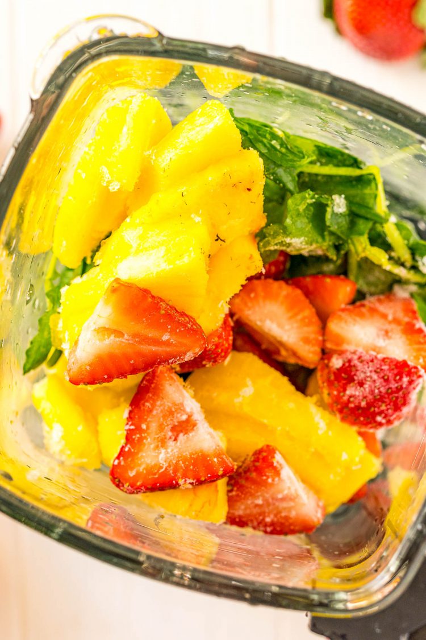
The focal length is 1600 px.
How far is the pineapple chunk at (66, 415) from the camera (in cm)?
40.0
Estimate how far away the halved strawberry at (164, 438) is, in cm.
39.0
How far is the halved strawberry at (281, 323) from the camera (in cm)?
41.1
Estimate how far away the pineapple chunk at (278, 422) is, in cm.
40.4
